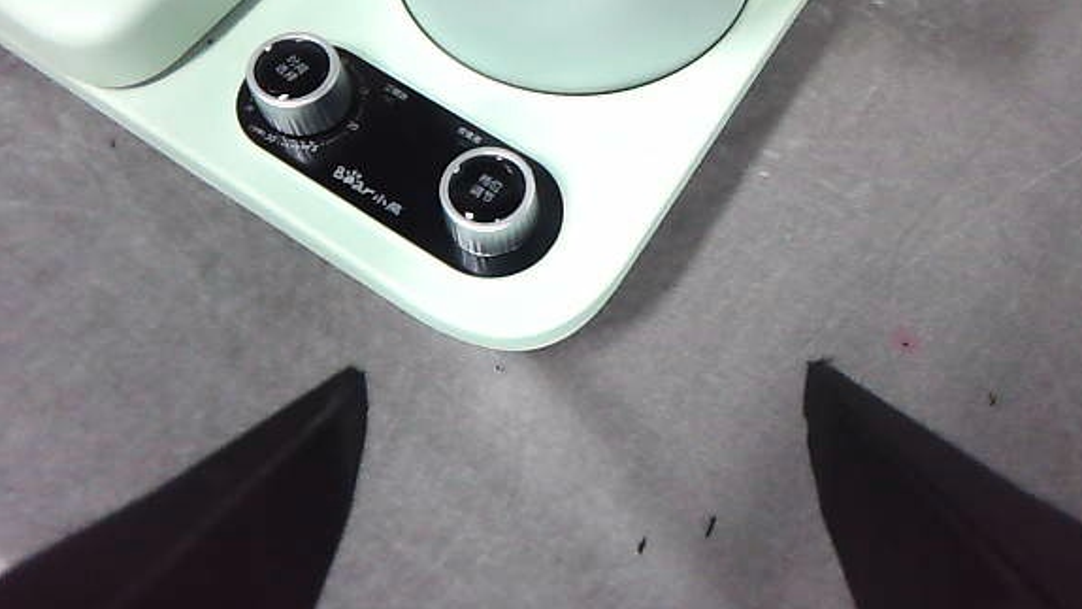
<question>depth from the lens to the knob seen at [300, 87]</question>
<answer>0.301 m.</answer>
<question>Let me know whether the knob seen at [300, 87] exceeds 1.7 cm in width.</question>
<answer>Yes.</answer>
